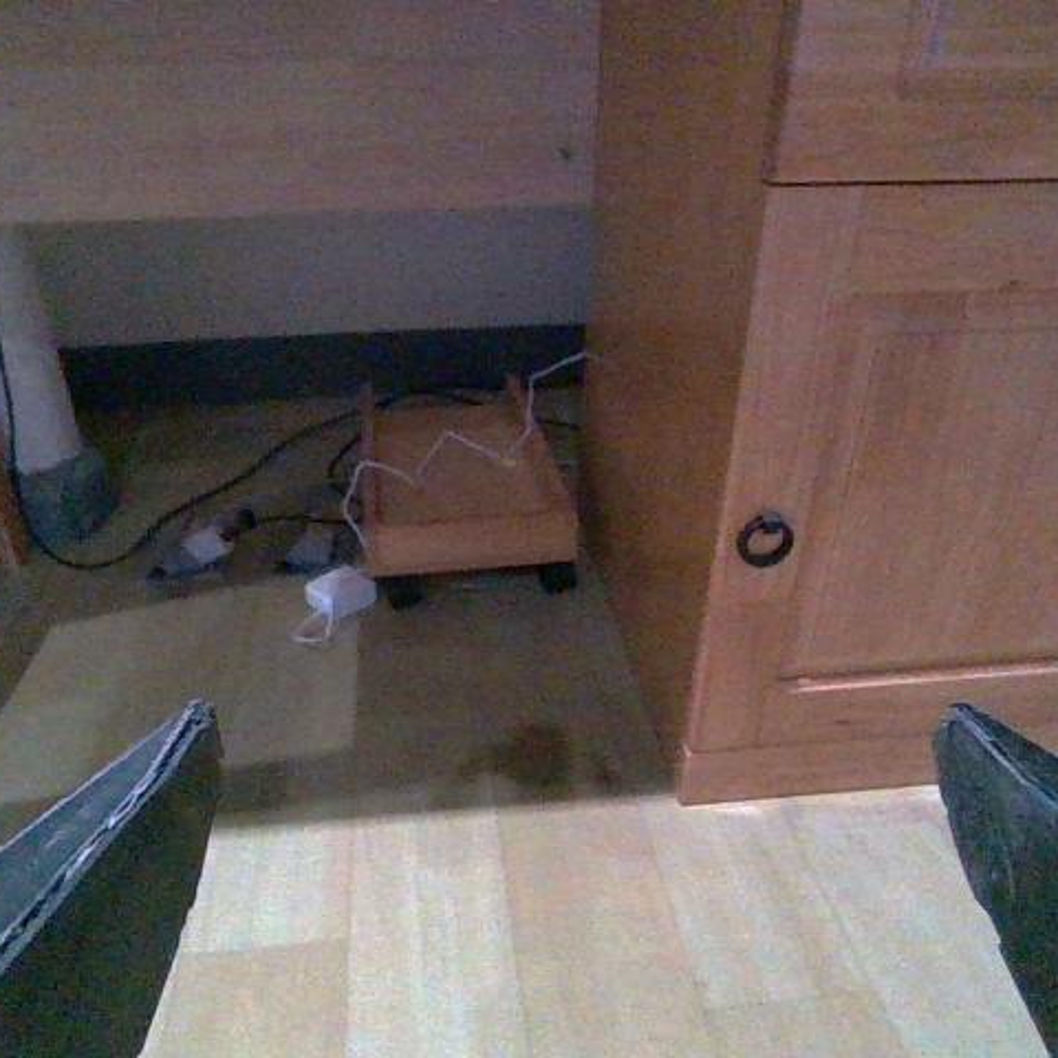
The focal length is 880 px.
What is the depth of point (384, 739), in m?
0.875
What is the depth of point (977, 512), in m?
0.669
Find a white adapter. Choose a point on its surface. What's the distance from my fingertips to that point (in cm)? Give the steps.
Where the fingertips would meet: at (567, 736), depth ~ 10.0 cm
White adapter: at (338, 594), depth ~ 105.0 cm
Forward = object depth - fingertip depth = 105.0 - 10.0 = 95.0 cm
Right of the fingertips ~ -19.9 cm
Down from the fingertips ~ 4.2 cm
Straight-line distance = sqrt(forward**2 + right**2 + down**2) = sqrt(95.0**2 + (-19.9)**2 + 4.2**2) = 97.2 cm
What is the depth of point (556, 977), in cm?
65.4
